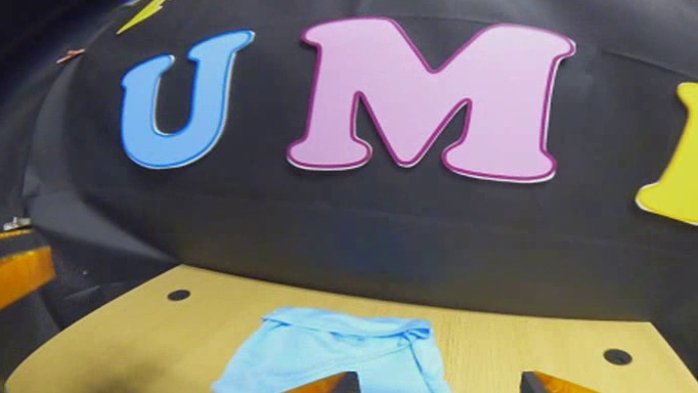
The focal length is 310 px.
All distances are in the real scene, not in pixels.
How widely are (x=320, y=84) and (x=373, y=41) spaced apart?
0.302 feet

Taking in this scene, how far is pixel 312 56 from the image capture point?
372mm

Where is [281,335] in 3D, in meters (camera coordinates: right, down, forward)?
(-0.123, 0.241, 0.448)

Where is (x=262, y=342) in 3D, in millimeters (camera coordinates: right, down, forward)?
(-154, 245, 428)

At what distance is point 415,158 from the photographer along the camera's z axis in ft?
1.29

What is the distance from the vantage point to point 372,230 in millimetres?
471

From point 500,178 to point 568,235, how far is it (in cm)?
15.1

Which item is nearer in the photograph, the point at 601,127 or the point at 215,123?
the point at 601,127

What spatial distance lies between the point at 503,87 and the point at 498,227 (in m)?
0.23

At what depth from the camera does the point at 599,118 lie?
0.938ft

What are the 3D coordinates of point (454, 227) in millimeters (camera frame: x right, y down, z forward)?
(151, 49, 425)

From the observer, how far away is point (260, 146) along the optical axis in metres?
0.45

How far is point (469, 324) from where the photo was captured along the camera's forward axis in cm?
46.6

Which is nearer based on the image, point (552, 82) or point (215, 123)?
point (552, 82)

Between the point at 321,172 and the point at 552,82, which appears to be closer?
the point at 552,82

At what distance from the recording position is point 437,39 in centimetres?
32.1

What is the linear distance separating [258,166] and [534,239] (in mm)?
441

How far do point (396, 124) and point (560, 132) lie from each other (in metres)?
0.21

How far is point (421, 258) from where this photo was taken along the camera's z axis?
1.543 feet

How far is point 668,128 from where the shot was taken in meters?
0.24

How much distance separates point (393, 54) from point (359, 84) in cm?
6.1
